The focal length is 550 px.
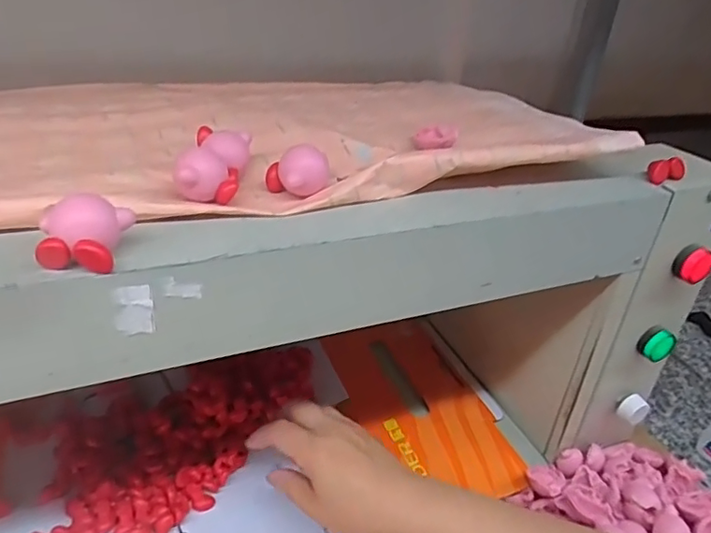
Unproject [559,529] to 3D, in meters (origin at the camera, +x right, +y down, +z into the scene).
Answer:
(0.119, 0.154, 0.323)

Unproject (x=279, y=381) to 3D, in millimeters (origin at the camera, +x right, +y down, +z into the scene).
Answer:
(-75, 113, 546)

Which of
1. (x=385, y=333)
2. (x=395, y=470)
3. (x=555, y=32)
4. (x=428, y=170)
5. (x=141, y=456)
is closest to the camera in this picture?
(x=428, y=170)

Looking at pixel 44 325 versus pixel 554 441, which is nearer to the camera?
pixel 44 325

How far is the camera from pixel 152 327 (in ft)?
0.860

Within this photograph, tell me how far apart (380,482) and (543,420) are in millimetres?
201

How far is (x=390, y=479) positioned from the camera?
0.364m

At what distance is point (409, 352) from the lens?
61.2 centimetres

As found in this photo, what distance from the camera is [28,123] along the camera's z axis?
0.376 m

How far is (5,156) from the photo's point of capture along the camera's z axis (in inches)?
13.11

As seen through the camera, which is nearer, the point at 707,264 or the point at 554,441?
the point at 707,264

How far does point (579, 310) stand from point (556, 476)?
0.509ft

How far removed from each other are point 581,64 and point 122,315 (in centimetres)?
69.6

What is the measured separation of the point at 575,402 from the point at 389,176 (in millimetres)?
272

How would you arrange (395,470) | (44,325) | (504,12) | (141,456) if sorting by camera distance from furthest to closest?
(504,12) > (141,456) > (395,470) > (44,325)

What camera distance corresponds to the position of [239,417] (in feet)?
1.615

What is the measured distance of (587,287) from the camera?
1.304 feet

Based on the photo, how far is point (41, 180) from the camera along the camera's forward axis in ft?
0.984

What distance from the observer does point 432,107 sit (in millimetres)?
464

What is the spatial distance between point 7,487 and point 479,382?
1.407 ft

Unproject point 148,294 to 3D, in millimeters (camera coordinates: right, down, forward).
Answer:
(-95, 13, 253)

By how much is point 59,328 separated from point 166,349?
0.048 metres

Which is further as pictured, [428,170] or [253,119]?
[253,119]
